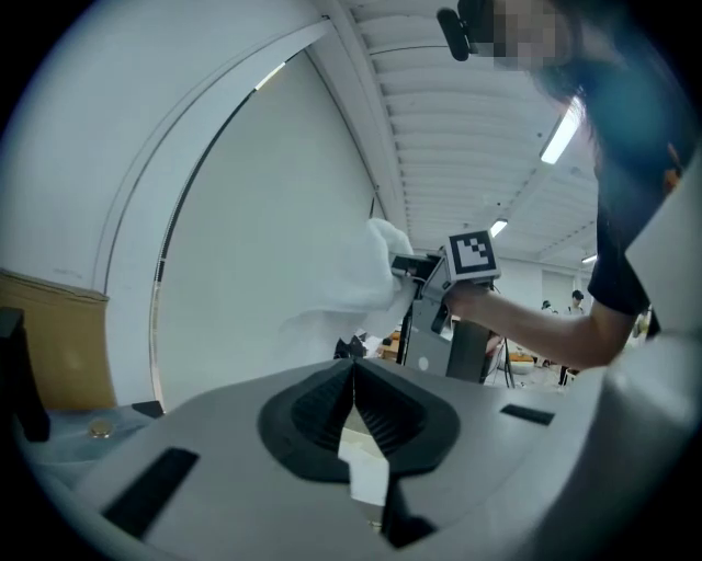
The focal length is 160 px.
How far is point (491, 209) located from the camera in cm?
217.3

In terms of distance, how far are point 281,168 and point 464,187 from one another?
247.0cm

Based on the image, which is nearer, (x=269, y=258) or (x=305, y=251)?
(x=269, y=258)

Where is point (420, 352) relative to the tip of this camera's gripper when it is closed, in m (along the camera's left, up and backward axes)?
(-0.421, -0.413, -0.833)

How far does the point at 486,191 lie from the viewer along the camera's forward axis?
1.844 metres

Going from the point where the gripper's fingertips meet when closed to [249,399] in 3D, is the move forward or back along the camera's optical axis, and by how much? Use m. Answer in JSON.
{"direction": "back", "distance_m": 0.055}

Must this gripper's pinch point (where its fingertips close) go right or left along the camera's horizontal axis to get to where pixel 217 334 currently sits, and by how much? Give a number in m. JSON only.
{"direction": "left", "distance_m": 0.478}

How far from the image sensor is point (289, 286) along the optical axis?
33.45 inches

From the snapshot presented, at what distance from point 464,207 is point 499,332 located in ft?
9.956

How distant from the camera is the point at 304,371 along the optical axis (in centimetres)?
8.7

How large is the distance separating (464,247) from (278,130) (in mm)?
903

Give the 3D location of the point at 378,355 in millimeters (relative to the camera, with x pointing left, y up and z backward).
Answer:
(-379, -1101, -2201)

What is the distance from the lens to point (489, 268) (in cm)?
16.6

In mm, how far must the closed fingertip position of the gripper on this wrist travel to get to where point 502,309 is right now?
219

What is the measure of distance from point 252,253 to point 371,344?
88.75 inches

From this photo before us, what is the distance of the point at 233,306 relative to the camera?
1.745 feet

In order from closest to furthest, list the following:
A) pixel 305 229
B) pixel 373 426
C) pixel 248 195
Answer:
pixel 373 426, pixel 248 195, pixel 305 229

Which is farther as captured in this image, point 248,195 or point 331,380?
point 248,195

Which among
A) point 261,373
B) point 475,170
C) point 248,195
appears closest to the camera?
point 248,195

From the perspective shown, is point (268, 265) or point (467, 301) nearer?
point (467, 301)

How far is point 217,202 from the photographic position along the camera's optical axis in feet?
1.389

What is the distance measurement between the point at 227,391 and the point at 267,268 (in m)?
0.715

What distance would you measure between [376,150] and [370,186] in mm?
457

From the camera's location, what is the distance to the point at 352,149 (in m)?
1.320

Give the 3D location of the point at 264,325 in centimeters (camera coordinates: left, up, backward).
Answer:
(40.5, -22.3, -69.9)

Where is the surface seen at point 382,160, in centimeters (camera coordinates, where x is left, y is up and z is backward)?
(-34.1, 134.0, -162.9)

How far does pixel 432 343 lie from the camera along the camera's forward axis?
0.861 metres
